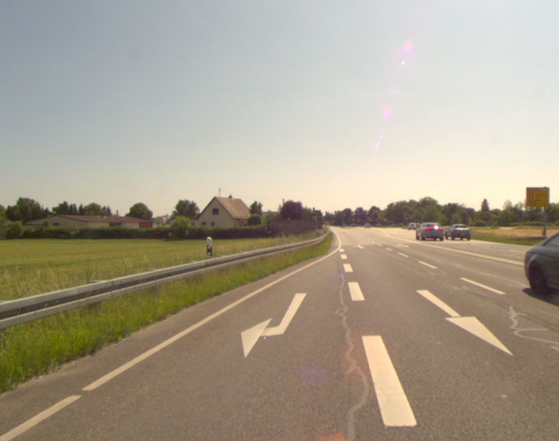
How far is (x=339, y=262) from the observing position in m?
20.1

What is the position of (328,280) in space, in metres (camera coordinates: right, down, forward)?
(1.58, 1.83, 13.60)

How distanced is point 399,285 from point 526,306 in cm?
416

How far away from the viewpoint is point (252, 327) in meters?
7.87

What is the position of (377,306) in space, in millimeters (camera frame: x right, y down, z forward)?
(2047, 1768, 9053)

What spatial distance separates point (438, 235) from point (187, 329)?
109ft

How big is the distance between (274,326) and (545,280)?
5.31 meters

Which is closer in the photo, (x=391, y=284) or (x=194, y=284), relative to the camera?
(x=194, y=284)

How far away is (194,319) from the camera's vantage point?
29.0 ft

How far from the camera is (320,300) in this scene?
1013cm

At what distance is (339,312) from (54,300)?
15.3ft

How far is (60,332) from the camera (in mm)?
6621

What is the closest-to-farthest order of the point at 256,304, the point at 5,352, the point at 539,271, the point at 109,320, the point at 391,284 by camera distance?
the point at 5,352, the point at 109,320, the point at 539,271, the point at 256,304, the point at 391,284

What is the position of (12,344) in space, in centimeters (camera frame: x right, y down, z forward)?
(-306, 147, 598)

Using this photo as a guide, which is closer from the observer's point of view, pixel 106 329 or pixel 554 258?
pixel 106 329

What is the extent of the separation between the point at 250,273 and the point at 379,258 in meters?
9.25

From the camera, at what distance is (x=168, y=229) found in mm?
81139

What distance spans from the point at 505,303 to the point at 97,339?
724cm

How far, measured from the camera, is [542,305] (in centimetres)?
821

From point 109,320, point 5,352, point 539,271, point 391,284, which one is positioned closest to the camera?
point 5,352

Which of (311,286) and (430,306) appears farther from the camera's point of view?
(311,286)

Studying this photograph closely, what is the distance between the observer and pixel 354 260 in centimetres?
2085

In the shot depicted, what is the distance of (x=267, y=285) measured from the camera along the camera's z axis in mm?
13176
